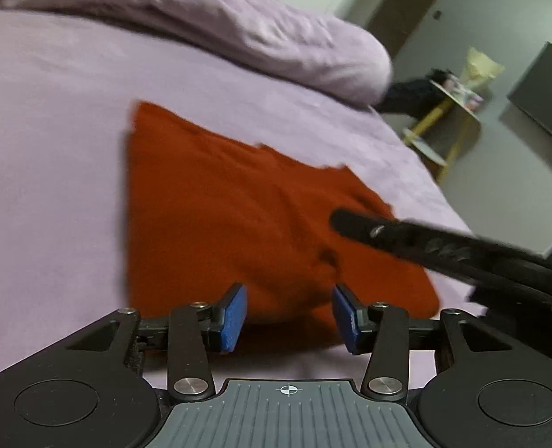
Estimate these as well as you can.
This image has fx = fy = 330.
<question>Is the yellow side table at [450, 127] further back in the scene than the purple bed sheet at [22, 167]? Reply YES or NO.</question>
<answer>YES.</answer>
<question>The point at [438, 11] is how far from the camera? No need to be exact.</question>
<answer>Approx. 225 cm.</answer>
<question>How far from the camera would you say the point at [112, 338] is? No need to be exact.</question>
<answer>Approx. 8 cm.</answer>
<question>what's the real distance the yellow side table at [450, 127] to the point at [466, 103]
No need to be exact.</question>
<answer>Approx. 33 cm.</answer>
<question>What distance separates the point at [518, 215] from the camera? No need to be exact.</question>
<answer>Approx. 146 cm.</answer>
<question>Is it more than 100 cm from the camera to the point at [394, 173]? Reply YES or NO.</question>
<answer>NO.</answer>
